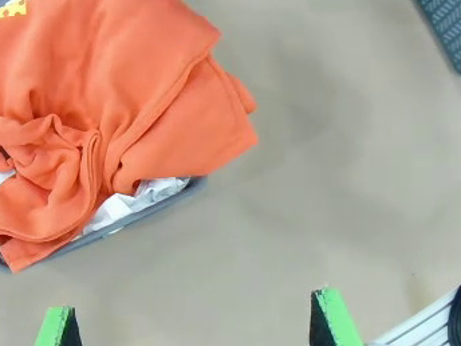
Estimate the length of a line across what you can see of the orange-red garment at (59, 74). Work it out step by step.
True span ≈ 19.6 cm
Opposite edges: (22, 1), (120, 192)
Span in pixels = √((120 − 22)² + (192 − 1)²) = 215 px
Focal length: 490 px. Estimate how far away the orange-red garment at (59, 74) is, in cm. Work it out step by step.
Depth = focal length × true span / span in pixels = 490 × 19.6 / 215 = 44.7 cm
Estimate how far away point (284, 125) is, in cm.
60.1
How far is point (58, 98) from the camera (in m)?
0.44
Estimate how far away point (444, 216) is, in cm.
59.4
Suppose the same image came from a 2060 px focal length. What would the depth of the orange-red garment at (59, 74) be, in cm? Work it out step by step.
Depth = focal length × true span / span in pixels = 2060 × 19.6 / 215 = 187.8 cm
